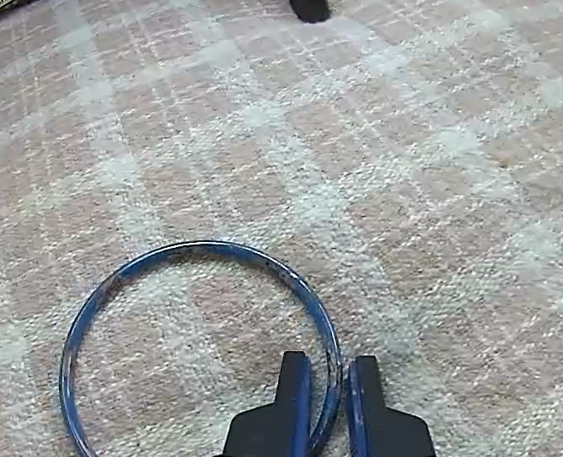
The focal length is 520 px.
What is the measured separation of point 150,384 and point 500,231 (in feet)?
0.322

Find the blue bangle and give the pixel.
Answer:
(198,365)

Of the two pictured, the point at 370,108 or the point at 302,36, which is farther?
the point at 302,36

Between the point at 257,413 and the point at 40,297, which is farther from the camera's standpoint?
the point at 40,297

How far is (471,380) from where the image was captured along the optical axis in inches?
4.36

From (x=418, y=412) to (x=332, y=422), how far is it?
2.0cm

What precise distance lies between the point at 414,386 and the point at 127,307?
0.241 ft

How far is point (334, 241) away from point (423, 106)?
0.057m

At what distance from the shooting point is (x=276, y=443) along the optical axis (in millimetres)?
88

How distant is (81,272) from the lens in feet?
0.442

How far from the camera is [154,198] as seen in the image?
146mm

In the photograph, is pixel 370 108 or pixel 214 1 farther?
pixel 214 1

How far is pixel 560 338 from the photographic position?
113 mm

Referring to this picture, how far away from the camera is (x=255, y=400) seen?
0.113 metres

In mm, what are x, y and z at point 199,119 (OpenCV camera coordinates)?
(-26, -34, 161)

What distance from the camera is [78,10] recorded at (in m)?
0.205

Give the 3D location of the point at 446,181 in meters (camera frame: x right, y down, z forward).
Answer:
(0.046, -0.014, 0.140)

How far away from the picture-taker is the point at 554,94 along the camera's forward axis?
156 mm
